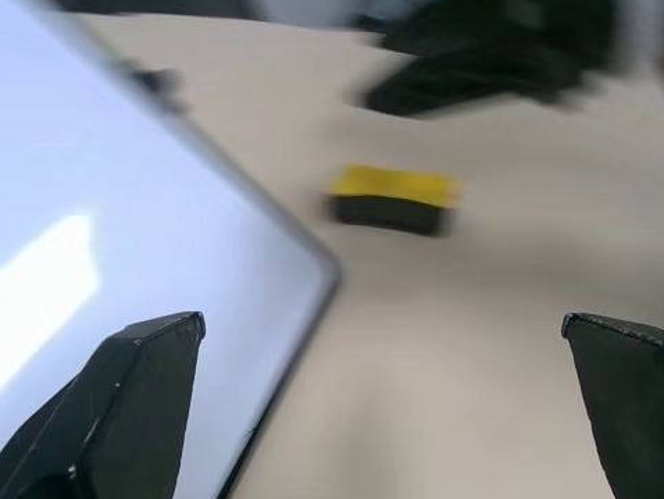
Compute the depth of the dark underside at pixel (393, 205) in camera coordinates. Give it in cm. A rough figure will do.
~31 centimetres.
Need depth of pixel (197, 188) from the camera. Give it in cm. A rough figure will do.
~24 centimetres.
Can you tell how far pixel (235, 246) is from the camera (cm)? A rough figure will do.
~23 centimetres.
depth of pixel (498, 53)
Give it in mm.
~219 millimetres.
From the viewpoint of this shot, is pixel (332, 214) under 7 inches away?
No.
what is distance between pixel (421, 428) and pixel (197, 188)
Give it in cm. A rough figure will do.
~14 centimetres.
